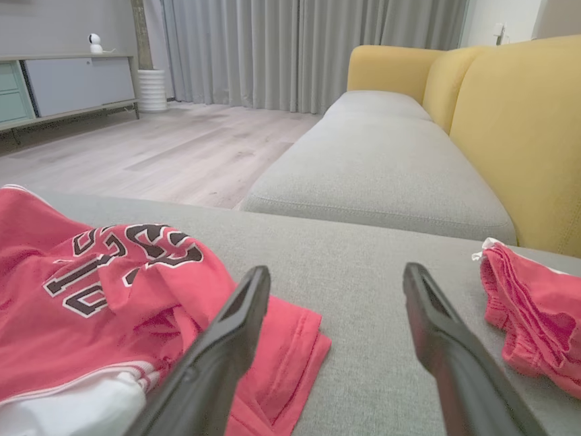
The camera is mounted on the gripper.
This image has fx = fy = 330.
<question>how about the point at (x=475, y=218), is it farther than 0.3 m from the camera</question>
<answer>Yes.</answer>
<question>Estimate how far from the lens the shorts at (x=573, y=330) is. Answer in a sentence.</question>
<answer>Measured from the camera, the shorts at (x=573, y=330) is 0.19 m away.</answer>
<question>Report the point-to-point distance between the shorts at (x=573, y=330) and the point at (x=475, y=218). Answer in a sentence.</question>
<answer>The segment joining the shorts at (x=573, y=330) and the point at (x=475, y=218) has a length of 0.43 m.</answer>
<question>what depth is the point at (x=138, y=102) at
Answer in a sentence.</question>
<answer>Looking through the camera, the point at (x=138, y=102) is about 3.18 m away.</answer>
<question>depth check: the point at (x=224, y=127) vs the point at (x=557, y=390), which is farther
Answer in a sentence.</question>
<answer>Of the point at (x=224, y=127) and the point at (x=557, y=390), the one with the larger depth is the point at (x=224, y=127).</answer>
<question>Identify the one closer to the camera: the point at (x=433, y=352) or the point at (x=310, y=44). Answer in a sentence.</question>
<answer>Between the point at (x=433, y=352) and the point at (x=310, y=44), the one that comes first in depth is the point at (x=433, y=352).</answer>
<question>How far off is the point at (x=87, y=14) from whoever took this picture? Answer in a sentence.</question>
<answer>The distance between the lens and the point at (x=87, y=14) is 2.81 m.</answer>
